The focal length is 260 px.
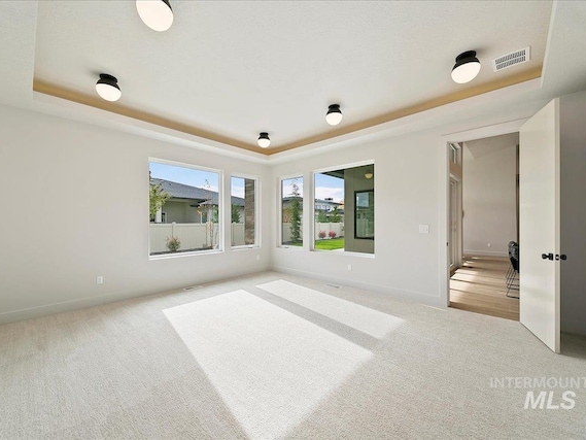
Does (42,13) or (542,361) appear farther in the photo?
(542,361)

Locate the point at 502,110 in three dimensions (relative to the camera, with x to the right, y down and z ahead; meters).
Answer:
(2.69, -1.41, 3.38)

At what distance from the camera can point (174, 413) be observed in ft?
5.54

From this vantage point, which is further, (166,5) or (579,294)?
(579,294)

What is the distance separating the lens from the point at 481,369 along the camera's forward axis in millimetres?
2255

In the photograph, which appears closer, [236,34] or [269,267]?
[236,34]

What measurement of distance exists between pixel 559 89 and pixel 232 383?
446 centimetres

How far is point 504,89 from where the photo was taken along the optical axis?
3067 millimetres

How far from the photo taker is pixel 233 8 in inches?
78.1

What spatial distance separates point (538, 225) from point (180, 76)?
14.2 ft

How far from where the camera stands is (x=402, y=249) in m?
4.32

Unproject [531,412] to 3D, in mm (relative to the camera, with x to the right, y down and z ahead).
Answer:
(1597, 1290, 1755)

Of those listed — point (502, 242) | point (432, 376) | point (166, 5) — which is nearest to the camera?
point (166, 5)

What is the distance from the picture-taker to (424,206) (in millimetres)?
4077

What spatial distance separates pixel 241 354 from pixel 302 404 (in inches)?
33.6

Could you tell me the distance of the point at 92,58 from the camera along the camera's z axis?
258cm

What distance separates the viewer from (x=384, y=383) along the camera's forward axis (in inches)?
80.2

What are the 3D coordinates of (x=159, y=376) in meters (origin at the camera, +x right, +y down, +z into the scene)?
(-1.10, 1.29, 2.08)

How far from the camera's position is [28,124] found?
3239 millimetres

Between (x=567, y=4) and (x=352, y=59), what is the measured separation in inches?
60.3

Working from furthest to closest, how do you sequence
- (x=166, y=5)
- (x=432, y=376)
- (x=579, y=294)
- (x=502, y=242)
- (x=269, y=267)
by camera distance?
(x=502, y=242) → (x=269, y=267) → (x=579, y=294) → (x=432, y=376) → (x=166, y=5)

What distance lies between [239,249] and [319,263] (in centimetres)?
184

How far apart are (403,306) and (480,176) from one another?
787 centimetres
